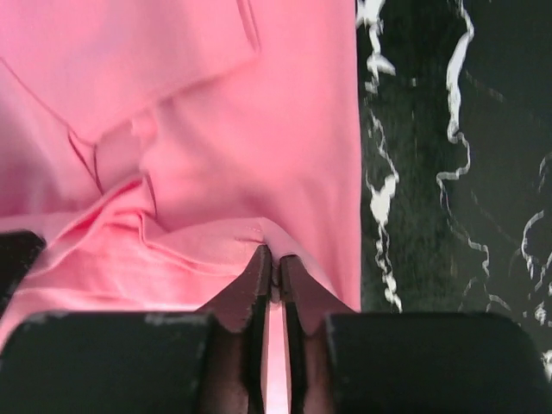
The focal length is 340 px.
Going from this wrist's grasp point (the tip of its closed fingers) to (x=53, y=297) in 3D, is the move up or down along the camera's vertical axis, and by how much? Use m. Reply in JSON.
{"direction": "down", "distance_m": 0.026}

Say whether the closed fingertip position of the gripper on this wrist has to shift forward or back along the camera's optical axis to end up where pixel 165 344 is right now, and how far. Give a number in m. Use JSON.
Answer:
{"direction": "back", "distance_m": 0.111}

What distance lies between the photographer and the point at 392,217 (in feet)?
0.62

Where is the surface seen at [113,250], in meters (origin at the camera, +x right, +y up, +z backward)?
(-0.086, -0.021, -0.174)

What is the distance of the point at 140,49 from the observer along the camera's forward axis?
0.514 ft

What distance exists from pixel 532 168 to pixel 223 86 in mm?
164

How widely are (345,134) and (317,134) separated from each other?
1.4 centimetres

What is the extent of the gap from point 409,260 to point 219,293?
0.14 metres

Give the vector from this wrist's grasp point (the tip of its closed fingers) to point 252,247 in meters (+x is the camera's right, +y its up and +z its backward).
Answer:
(-0.011, 0.001, -0.015)

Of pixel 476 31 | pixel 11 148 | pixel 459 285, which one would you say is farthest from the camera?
pixel 459 285

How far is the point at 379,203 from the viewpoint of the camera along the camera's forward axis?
187 mm

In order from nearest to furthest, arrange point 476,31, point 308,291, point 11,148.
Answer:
point 308,291, point 476,31, point 11,148

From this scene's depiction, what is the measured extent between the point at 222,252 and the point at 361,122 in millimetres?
96

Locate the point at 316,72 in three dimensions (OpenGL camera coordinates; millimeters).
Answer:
(18, 66, -159)

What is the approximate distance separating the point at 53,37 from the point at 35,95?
3.0 centimetres

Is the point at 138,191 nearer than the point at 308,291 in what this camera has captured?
No

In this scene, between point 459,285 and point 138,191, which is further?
point 459,285

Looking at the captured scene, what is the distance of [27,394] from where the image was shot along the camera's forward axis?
30mm

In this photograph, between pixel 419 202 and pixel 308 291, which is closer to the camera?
pixel 308 291

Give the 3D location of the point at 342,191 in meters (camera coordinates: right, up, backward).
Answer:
(0.033, 0.010, -0.175)

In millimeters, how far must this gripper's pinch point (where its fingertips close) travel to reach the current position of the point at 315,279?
48

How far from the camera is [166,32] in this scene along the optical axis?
0.505ft

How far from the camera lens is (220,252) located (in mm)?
166

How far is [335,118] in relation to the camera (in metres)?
0.17

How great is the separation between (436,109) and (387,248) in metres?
0.08

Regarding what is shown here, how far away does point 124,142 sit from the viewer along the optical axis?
0.565 ft

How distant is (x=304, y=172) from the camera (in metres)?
0.17
